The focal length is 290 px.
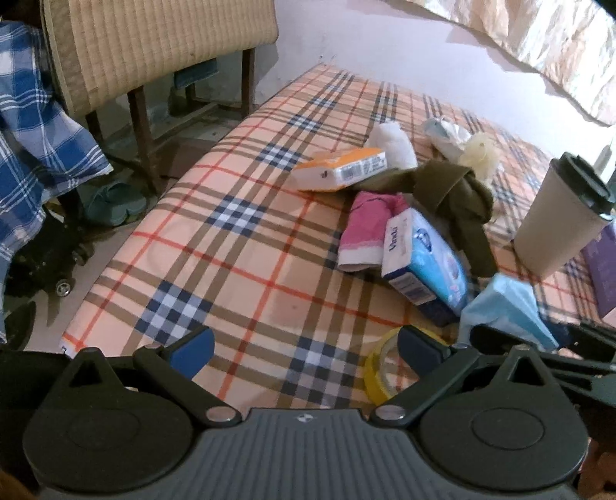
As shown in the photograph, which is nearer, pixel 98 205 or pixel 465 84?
pixel 98 205

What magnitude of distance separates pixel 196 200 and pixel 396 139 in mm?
204

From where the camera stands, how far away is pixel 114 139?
0.970 metres

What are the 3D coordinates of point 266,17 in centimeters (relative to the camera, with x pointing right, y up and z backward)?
(-13.5, 81.4, -68.5)

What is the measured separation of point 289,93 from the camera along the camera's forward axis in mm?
420

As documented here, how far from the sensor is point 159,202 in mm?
231

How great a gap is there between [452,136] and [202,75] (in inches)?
29.54

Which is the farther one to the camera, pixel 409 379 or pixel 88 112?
pixel 88 112

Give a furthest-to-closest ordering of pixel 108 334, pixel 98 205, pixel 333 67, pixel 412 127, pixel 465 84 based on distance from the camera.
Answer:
pixel 465 84 → pixel 98 205 → pixel 333 67 → pixel 412 127 → pixel 108 334

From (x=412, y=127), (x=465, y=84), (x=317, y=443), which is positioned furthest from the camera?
(x=465, y=84)

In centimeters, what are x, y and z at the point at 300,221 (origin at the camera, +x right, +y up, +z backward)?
(-0.6, 3.5, -24.0)

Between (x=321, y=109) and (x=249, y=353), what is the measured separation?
37.4 cm

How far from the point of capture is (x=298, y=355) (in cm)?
17.2

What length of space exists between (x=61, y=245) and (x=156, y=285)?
2.177 ft

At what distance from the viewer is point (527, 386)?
5.8 cm

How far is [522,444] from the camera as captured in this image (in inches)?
1.57

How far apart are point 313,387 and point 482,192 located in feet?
0.607

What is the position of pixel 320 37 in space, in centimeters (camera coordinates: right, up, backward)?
(4.9, 87.6, -86.4)

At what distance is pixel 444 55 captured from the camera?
2.520 ft

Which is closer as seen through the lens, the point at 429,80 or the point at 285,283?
the point at 285,283

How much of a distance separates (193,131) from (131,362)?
1.288m

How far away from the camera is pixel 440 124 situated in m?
0.322

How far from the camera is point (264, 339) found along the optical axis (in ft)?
0.576
